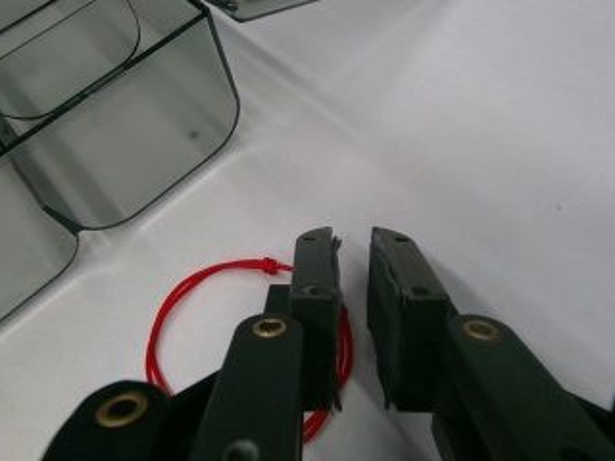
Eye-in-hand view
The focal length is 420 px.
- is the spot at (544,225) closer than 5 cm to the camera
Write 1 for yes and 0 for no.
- 0
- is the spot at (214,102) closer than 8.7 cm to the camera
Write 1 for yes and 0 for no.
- 0
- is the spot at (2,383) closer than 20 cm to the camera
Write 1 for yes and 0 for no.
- 1
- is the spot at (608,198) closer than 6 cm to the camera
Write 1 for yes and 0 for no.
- 0
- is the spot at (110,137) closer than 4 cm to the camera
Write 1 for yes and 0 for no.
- 0
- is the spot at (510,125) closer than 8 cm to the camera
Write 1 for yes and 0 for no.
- 0
